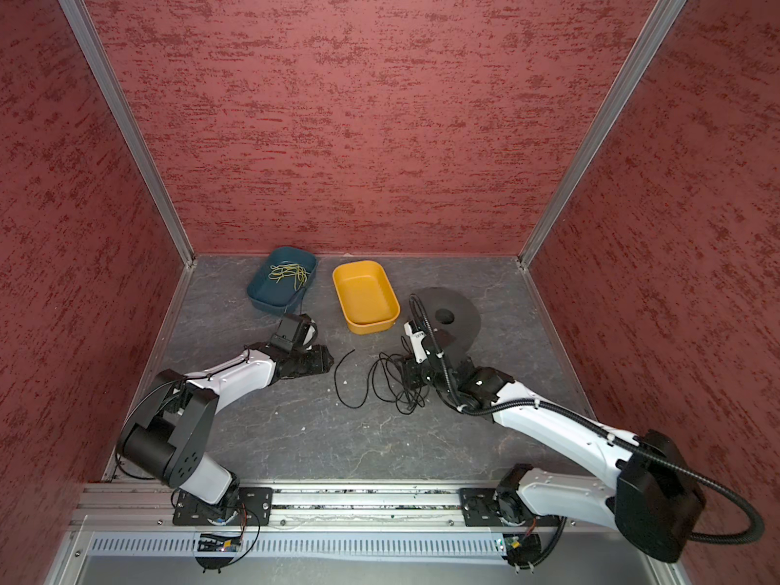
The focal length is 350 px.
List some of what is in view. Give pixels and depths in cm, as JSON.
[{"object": "white vented cable duct", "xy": [260, 548], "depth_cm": 72.0}]
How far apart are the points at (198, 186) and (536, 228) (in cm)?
108.3
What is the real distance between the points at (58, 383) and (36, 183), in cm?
38.7
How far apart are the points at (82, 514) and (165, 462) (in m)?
0.521
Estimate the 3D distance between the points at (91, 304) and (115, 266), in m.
0.122
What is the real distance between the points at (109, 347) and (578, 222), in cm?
129.5
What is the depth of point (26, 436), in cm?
63.5
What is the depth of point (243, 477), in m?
0.804
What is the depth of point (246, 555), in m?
0.699
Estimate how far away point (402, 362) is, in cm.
75.0
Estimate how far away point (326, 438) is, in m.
0.856
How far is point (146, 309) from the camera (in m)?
1.033
